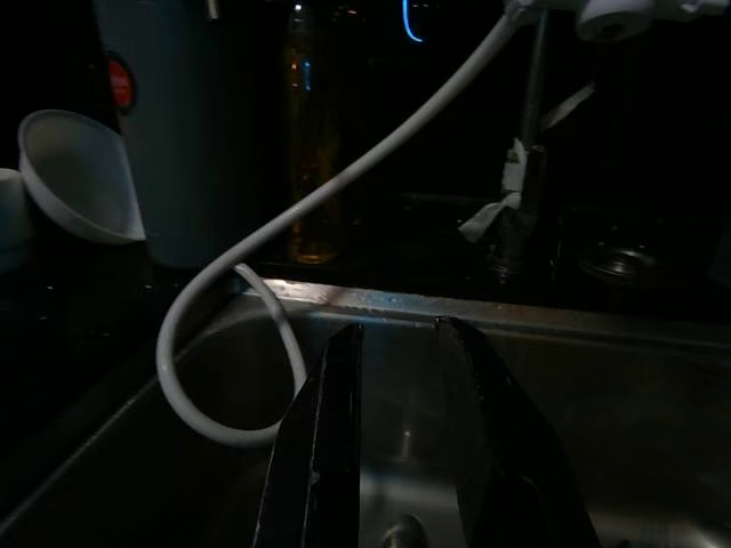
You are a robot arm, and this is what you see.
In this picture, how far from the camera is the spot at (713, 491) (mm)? about 391 millimetres
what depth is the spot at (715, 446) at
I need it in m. about 0.377 metres
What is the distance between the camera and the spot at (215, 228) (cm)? about 40.6 centimetres
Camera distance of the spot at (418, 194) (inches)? about 19.0 inches
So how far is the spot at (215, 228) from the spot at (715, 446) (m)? about 0.463 metres
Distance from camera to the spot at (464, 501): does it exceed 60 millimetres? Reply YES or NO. YES
